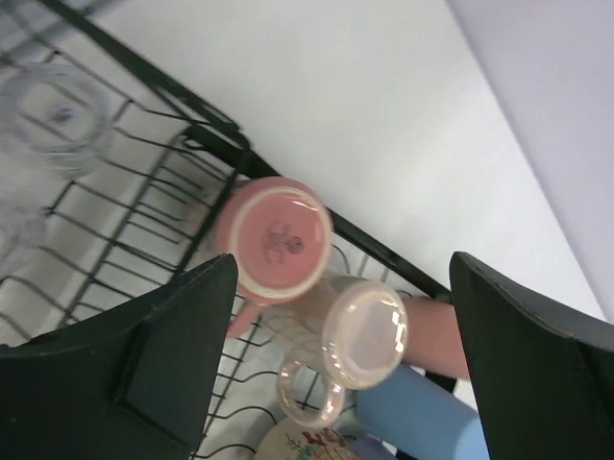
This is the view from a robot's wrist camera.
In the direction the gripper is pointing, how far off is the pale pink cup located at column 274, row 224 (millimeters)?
86 millimeters
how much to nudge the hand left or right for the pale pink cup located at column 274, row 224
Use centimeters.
left by 4.5 centimeters
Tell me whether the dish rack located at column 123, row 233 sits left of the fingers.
yes
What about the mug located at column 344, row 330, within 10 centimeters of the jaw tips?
no
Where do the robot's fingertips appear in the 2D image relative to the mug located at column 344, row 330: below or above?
above
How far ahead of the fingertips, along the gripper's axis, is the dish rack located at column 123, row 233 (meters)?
0.118 meters
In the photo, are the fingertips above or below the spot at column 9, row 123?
below
